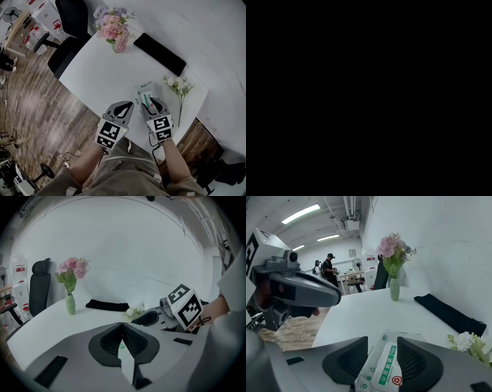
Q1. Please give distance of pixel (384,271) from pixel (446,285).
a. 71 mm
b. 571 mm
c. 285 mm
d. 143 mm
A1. b

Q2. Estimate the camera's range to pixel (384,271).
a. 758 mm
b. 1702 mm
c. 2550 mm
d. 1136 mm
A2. a

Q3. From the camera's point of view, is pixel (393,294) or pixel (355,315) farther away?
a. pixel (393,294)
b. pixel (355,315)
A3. a

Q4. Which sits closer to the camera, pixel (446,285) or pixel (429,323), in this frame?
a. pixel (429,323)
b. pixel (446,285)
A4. a

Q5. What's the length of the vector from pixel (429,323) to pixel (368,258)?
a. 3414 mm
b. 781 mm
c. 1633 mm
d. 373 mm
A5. c

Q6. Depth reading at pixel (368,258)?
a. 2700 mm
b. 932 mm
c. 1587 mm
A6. c

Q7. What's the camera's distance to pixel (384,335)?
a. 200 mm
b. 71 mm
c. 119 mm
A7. a

